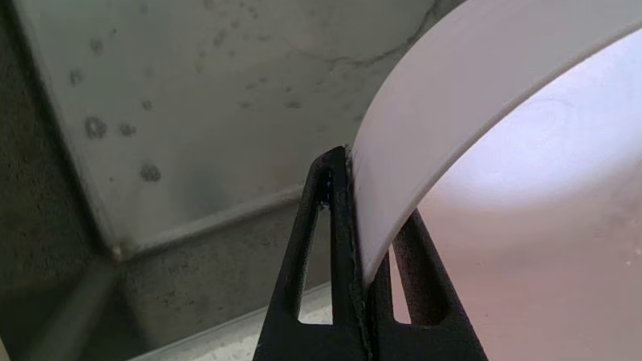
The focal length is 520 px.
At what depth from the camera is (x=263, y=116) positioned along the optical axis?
447mm

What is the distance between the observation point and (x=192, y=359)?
234 millimetres

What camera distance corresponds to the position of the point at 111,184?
419 mm

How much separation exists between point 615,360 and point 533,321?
0.024 metres

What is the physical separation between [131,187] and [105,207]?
2.6 centimetres

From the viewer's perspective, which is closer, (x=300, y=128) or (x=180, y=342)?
(x=180, y=342)

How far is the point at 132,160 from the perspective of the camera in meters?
0.423

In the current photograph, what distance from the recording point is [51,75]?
1.336 ft

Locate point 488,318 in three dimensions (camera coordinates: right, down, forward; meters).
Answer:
(0.053, 0.044, 0.166)

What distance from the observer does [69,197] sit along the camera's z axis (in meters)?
0.386

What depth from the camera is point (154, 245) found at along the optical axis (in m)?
0.425

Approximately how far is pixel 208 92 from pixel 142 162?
8.0cm

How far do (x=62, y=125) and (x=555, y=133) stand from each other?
372 millimetres

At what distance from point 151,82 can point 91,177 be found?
9.2cm

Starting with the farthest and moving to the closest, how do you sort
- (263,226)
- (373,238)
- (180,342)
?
1. (263,226)
2. (180,342)
3. (373,238)

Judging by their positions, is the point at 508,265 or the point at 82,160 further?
the point at 82,160

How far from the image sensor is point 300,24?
1.495ft

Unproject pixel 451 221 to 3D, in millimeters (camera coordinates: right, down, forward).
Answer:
(41, 13, 168)

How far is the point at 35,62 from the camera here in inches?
15.84

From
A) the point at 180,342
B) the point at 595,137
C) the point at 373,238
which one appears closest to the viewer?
the point at 373,238

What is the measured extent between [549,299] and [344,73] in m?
0.327

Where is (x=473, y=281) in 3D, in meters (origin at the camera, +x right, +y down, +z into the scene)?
(0.049, 0.033, 0.171)
